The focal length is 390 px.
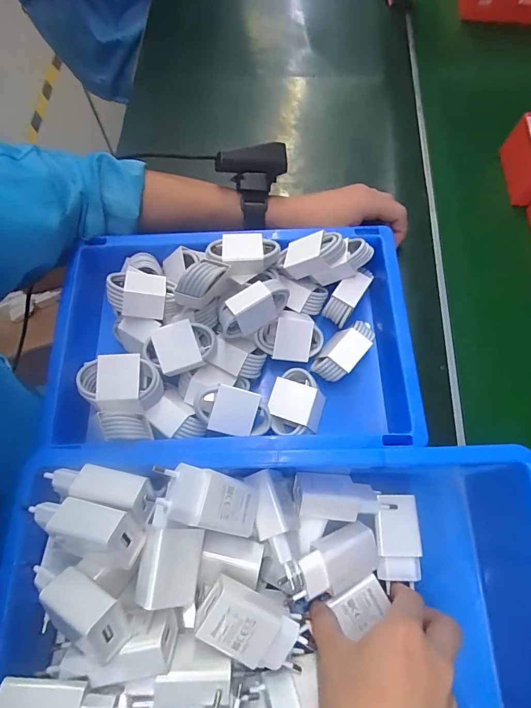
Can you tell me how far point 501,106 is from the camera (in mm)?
664

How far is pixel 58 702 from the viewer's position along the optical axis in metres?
0.22

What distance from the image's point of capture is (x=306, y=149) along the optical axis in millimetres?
515

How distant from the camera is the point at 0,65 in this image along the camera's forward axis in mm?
1144

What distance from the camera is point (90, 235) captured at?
14.91 inches

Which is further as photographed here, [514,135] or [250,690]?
[514,135]

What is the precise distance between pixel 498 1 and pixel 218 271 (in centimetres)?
64.7

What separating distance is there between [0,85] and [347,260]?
1395 mm

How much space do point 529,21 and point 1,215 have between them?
0.79m

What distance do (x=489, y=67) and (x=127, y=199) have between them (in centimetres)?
65.6

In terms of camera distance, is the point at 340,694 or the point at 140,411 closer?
the point at 340,694

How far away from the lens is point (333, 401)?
0.38 meters

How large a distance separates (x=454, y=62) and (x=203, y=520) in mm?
798

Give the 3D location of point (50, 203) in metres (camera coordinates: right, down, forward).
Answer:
(-0.178, -0.124, 0.322)

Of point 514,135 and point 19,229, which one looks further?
point 514,135

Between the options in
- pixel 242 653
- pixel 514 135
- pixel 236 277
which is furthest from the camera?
pixel 514 135

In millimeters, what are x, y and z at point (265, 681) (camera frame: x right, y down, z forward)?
(0, 227, 270)

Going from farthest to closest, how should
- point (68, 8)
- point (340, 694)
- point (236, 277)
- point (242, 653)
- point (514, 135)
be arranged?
point (68, 8) > point (514, 135) > point (236, 277) > point (242, 653) > point (340, 694)

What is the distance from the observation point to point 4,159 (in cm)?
30.5

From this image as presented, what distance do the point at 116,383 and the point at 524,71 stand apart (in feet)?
2.57

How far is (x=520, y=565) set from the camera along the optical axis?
27.6 cm

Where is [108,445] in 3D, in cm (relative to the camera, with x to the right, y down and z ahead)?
(-12.1, 7.1, 30.1)

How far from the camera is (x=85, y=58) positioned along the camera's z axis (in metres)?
0.82
